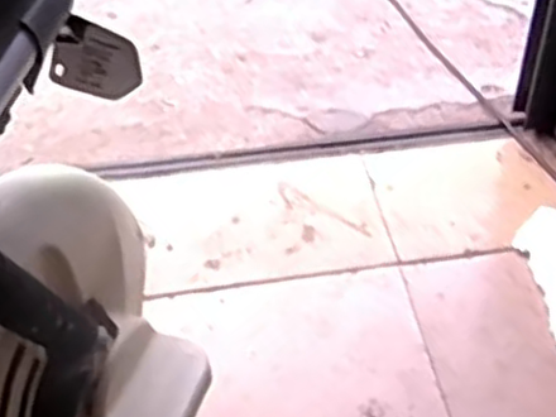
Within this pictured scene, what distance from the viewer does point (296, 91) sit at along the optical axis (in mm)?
1710

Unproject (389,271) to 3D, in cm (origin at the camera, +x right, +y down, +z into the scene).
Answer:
(16.9, 9.4, 127.4)

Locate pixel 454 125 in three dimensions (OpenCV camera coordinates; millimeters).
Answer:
(325, -152, 1563)

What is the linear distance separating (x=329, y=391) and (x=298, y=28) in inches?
42.77

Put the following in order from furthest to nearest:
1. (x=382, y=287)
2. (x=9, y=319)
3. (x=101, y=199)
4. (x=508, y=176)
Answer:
1. (x=508, y=176)
2. (x=382, y=287)
3. (x=101, y=199)
4. (x=9, y=319)

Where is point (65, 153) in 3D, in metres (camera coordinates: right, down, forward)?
(-0.372, -0.094, 1.555)

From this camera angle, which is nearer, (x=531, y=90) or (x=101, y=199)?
(x=101, y=199)

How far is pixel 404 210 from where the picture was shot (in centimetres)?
137.5

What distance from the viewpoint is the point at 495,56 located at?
5.910 ft

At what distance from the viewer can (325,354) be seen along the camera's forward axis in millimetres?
1158

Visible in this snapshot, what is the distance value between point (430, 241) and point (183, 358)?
22.79 inches

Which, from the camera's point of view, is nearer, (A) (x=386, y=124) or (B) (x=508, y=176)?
(B) (x=508, y=176)

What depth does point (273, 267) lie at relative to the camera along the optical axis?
1298mm

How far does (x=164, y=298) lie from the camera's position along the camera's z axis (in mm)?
1250

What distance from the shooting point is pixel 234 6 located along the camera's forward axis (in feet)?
6.79

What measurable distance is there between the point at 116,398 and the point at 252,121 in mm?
882

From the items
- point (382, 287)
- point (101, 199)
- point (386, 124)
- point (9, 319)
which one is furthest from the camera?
point (386, 124)

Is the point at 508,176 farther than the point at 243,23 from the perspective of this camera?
No

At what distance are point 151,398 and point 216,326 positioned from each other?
0.39 metres

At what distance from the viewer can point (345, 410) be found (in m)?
1.09

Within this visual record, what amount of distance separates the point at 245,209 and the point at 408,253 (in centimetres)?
27.4

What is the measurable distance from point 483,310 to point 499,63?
0.72m

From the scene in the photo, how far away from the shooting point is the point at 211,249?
1325 millimetres
